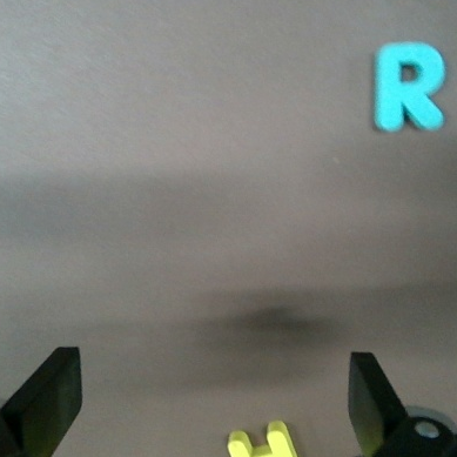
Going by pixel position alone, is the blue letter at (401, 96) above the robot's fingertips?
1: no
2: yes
2
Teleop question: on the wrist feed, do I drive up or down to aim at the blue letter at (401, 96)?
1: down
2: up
2
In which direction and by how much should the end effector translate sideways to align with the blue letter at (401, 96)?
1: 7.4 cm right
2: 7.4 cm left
1
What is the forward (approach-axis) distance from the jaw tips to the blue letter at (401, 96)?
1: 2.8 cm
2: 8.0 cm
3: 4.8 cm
1
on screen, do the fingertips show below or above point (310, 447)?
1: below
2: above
2
